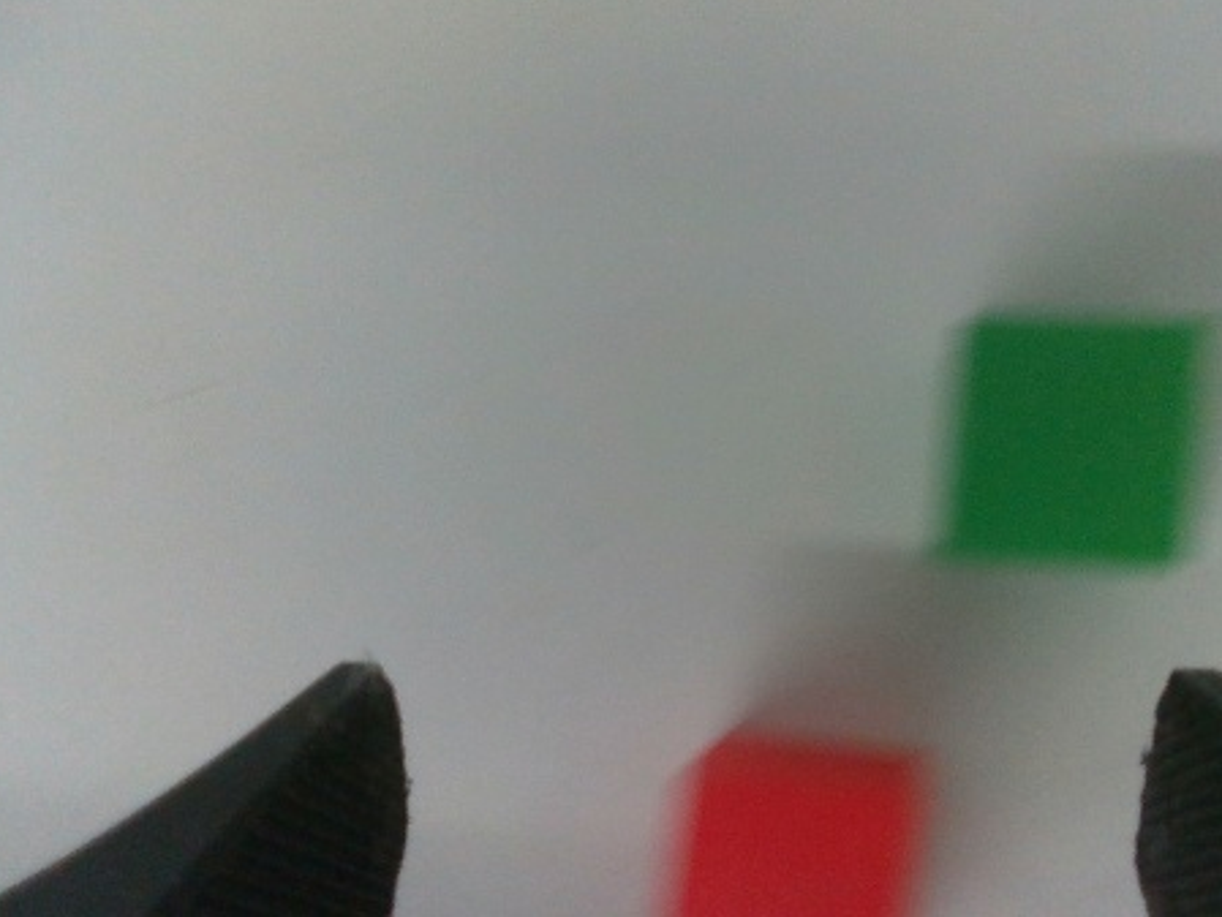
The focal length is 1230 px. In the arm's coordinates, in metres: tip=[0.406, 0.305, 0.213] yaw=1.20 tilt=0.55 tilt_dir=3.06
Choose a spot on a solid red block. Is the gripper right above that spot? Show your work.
Solid red block: pixel (804, 825)
Where the gripper would land: (864, 698)
Offset right in the image: about -0.012 m
Offset up in the image: about -0.026 m
Image right, in the arm's axes = (cos(yaw), sin(yaw)) = (cos(1.20), sin(1.20)) = (0.362, 0.932)
Image up, in the arm's axes = (-sin(yaw), cos(yaw)) = (-0.932, 0.362)
Move = offset right * image right + offset up * image up = -0.012 * (0.362, 0.932) + (-0.026) * (-0.932, 0.362) = (0.020, -0.021) m
Goal = tip + move = (0.406, 0.305) + (0.020, -0.021) = (0.426, 0.284) m
Distance to move = sqrt(0.020^2 + (-0.021)^2) = 0.029 m
Lined up (within 0.02 m)? 0.029 >= 0.02, so no
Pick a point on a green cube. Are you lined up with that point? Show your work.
Green cube: pixel (1076, 387)
Where the gripper would land: (864, 698)
Offset right in the image: about 0.050 m
Offset up in the image: about 0.069 m
Image right, in the arm's axes = (cos(yaw), sin(yaw)) = (cos(1.20), sin(1.20)) = (0.362, 0.932)
Image up, in the arm's axes = (-sin(yaw), cos(yaw)) = (-0.932, 0.362)
Move = offset right * image right + offset up * image up = 0.050 * (0.362, 0.932) + 0.069 * (-0.932, 0.362) = (-0.046, 0.072) m
Goal = tip + move = (0.406, 0.305) + (-0.046, 0.072) = (0.360, 0.377) m
Distance to move = sqrt((-0.046)^2 + 0.072^2) = 0.085 m
Lined up (within 0.02 m)? 0.085 >= 0.02, so no
